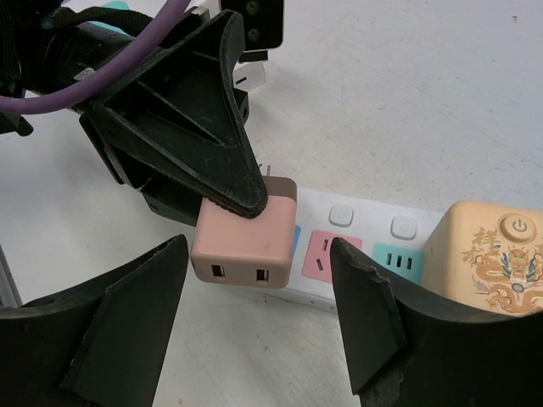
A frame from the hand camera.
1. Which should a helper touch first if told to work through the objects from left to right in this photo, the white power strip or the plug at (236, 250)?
The plug
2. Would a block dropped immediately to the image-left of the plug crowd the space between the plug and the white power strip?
No
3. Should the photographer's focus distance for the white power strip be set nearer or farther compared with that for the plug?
Farther
